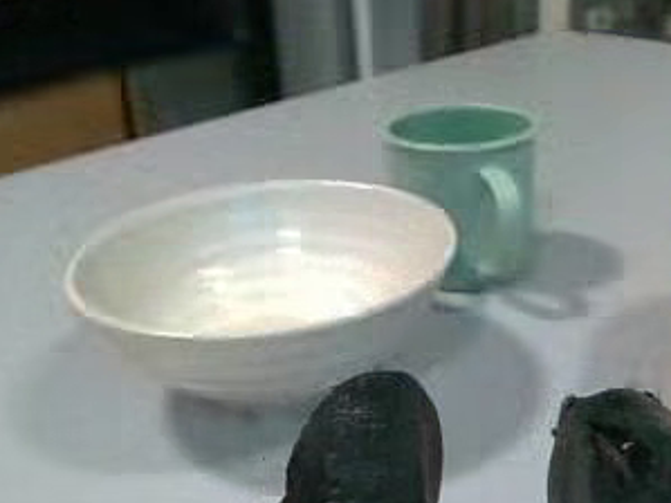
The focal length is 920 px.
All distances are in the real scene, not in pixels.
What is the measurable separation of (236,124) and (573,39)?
1.341 ft

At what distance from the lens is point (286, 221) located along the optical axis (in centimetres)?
46.0

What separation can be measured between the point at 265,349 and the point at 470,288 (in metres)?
0.180

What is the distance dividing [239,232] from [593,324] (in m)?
0.179

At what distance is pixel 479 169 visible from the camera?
453 millimetres

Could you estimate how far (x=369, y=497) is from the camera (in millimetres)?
69

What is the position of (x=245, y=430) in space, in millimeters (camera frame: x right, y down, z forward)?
(-37, 73, 375)

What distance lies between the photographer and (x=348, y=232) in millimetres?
448

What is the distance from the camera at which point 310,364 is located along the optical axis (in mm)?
341

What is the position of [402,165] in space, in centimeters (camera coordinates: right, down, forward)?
(3.4, -4.3, 46.8)

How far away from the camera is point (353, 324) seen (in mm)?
330

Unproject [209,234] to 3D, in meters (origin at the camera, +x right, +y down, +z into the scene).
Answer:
(-0.060, -0.007, 0.454)

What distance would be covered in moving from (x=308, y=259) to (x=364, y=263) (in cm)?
3.0

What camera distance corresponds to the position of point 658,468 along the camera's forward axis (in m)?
0.072

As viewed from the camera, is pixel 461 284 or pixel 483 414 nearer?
pixel 483 414

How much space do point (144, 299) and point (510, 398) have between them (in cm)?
16.9

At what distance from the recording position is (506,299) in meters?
0.465

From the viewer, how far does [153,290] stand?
42.9 cm
